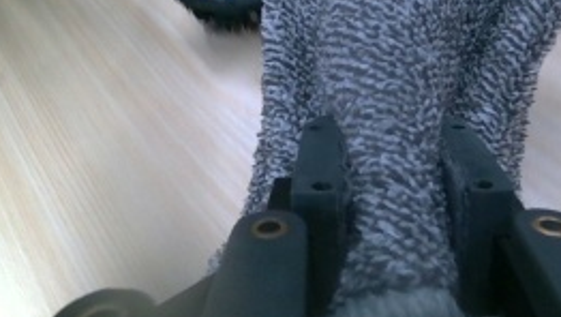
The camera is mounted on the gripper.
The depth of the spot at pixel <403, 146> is 7.6 centimeters.
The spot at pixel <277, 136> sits 10.0 centimeters from the camera.
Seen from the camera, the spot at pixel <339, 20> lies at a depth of 8.7 centimeters.
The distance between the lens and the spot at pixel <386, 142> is 7.7 centimeters.
